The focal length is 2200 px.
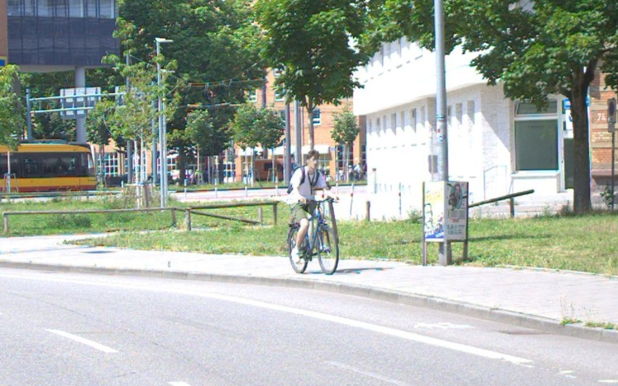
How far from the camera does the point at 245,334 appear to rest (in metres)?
23.3

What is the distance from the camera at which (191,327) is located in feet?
79.7

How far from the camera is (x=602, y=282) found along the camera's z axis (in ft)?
94.2

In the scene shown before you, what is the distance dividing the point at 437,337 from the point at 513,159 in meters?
46.5

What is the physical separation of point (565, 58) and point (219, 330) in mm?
26379

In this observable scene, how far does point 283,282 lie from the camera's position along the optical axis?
32434mm

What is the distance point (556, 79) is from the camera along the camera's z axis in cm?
4984

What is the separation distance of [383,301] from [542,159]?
4421cm

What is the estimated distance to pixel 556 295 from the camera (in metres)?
27.0

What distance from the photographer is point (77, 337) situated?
885 inches

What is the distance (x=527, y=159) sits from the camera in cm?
6892

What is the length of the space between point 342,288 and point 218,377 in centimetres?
1199

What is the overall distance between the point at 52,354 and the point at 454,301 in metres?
7.60

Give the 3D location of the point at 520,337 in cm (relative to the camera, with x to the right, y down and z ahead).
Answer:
(223, 151, 2324)

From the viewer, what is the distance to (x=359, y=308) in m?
27.3

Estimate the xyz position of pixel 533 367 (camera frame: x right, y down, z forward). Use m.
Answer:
(1.97, 1.52, 19.41)

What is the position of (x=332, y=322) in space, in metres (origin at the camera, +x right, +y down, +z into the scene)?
(0.26, 1.47, 24.96)
